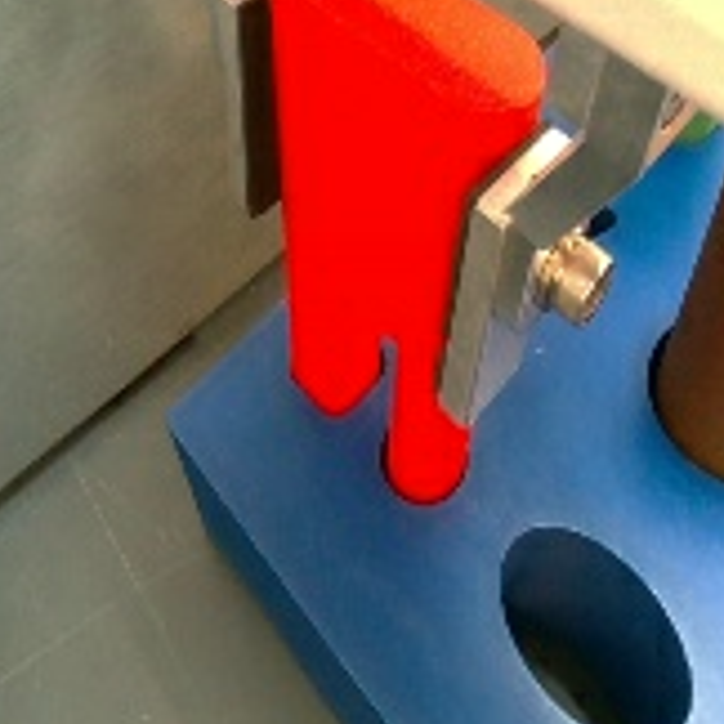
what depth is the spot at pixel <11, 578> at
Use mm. 225
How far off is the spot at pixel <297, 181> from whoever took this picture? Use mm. 142
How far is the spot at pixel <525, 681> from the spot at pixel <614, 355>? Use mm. 76
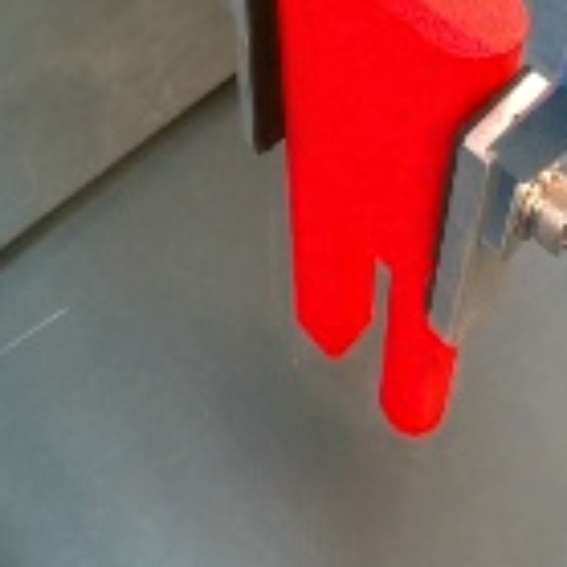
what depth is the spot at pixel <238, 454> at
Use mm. 216
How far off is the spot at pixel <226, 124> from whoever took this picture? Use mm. 287
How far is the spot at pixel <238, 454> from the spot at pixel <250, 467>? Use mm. 5
